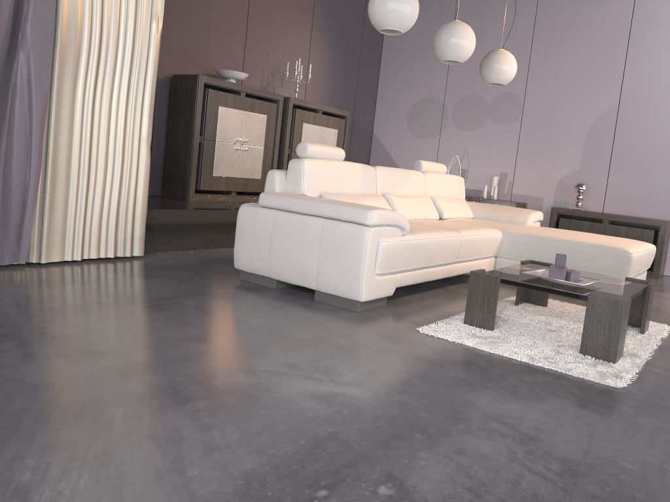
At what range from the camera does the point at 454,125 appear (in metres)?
7.12

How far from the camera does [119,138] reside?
138 inches

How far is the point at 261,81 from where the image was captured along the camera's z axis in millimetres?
6019

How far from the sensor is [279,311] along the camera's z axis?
279cm

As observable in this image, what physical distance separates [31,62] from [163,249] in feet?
5.15

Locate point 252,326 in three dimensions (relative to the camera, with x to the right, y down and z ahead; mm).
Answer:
(-353, 448, 2493)

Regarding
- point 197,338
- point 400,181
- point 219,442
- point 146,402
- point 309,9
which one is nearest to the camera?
point 219,442

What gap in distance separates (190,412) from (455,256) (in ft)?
7.93

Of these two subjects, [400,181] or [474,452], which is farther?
[400,181]

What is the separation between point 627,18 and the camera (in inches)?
235

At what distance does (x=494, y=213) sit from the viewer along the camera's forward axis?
500cm

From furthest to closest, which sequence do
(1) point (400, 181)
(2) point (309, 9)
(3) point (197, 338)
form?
(2) point (309, 9) → (1) point (400, 181) → (3) point (197, 338)

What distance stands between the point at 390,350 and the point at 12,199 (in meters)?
2.06

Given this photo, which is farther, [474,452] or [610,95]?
[610,95]

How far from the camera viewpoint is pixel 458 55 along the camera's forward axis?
408cm

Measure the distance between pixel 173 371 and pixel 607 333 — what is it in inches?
71.0

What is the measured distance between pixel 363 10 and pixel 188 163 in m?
3.54

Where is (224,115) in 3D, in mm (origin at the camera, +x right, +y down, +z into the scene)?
(-982, -949, 5133)

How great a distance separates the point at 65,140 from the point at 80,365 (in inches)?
71.1

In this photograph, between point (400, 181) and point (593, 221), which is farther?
point (593, 221)

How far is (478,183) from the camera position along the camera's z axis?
22.8ft

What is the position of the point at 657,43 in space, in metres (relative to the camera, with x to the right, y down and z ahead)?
(3.24, -1.80, 5.82)

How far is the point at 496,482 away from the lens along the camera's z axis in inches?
55.2
